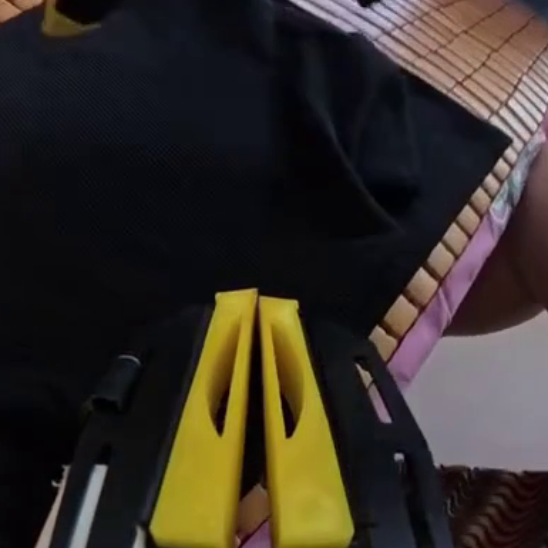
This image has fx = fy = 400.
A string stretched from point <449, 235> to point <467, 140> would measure 103 mm.
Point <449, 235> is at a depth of 272 mm.
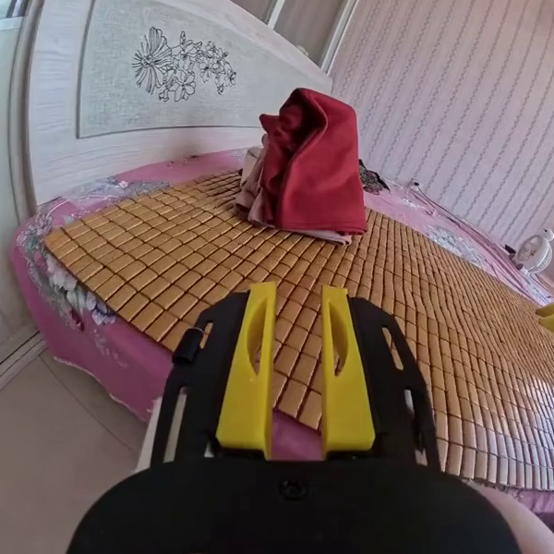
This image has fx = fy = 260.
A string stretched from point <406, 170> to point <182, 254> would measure 1897 mm.
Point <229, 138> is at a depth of 919 mm.
